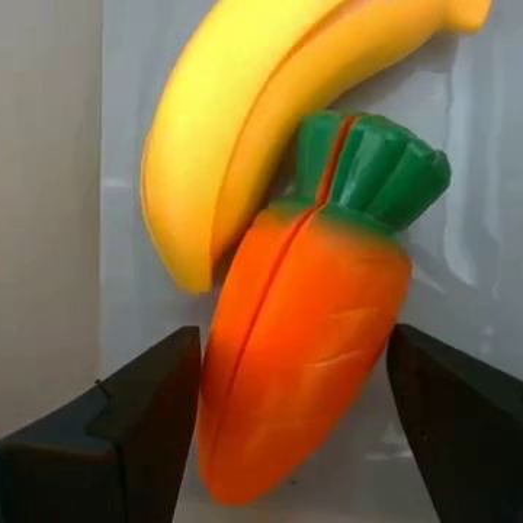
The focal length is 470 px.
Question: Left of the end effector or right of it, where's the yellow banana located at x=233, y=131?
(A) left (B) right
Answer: A

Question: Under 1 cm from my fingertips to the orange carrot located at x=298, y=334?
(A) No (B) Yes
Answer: A

